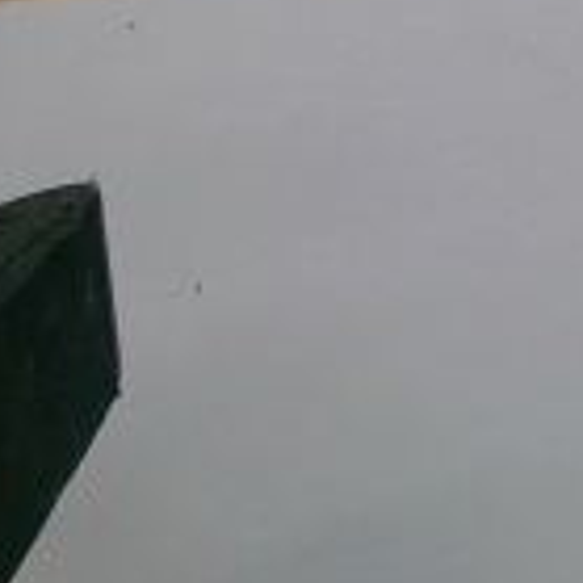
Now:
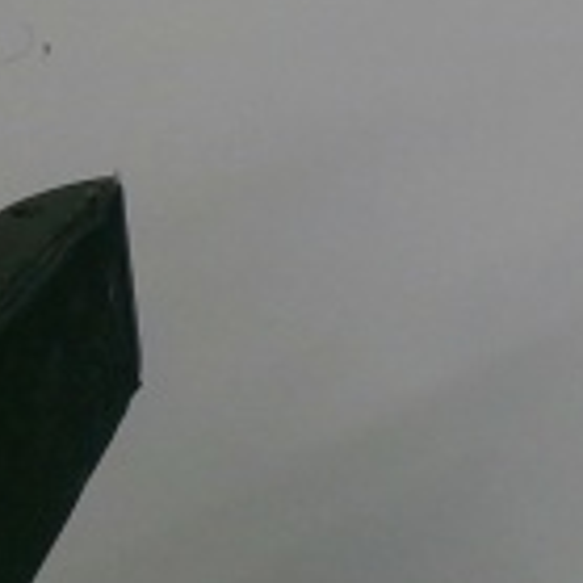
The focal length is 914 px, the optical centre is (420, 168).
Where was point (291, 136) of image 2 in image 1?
[394, 372]
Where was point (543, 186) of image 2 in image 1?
out of view
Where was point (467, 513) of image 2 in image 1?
out of view
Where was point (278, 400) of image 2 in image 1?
out of view
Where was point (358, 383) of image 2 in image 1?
out of view
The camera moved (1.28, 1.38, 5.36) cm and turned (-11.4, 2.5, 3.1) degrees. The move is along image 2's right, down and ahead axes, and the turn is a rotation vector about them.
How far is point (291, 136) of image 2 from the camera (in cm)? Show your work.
In image 1: (394, 372)
Lens distortion: small
With the camera's turn undone = (394, 372) rotated by (11.4, -2.5, -3.1) degrees = (361, 189)
Parallax in x = 361 - 291 = 70 px
Pixels from centre = 361 - 420 = -59 px
Depth = (focal length * move right - pixels from centre * move ahead) / parallax = (914 * 1.28 - (-59) * 5.36) / 70 = (1169.92 - (-316.24)) / 70 = 1486.16 / 70 = 21.2 cm
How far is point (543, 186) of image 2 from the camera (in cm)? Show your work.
In image 1: out of view, so can't triangulate
Depth ≈ 20.6 cm
